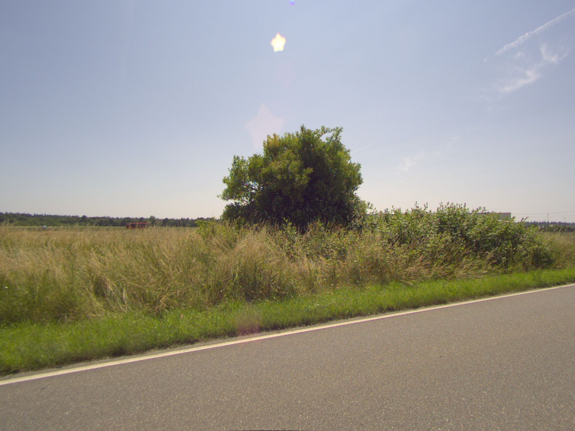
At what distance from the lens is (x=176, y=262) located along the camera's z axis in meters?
7.61

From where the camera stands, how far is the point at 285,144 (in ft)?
53.6

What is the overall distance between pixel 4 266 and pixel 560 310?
9.54m

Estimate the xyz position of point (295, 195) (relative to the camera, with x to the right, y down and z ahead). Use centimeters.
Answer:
(30, -74, 1400)

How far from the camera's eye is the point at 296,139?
15.6 m

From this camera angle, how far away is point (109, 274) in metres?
7.06

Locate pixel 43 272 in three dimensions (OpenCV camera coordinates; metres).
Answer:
(-4.30, 0.95, 6.02)

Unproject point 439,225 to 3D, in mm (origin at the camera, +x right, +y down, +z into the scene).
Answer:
(5640, 337, 13427)

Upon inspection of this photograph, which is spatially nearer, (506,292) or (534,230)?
(506,292)

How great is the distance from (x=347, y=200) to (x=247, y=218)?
14.2ft

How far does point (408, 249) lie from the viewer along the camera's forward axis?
11.0 m

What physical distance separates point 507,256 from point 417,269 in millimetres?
5648

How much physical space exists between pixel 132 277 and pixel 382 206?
11979 mm

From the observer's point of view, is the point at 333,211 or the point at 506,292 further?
the point at 333,211

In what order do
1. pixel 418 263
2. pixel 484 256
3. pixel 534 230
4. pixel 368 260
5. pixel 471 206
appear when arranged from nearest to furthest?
pixel 368 260 → pixel 418 263 → pixel 484 256 → pixel 471 206 → pixel 534 230

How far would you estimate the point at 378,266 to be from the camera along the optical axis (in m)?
9.82

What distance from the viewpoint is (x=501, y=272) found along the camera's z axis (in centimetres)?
1074

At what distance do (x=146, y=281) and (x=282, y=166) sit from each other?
8.36m

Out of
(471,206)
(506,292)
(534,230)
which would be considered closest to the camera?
(506,292)

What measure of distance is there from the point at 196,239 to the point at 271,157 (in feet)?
15.9

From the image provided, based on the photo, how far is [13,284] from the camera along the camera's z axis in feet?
18.5

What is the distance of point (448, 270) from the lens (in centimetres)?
1120
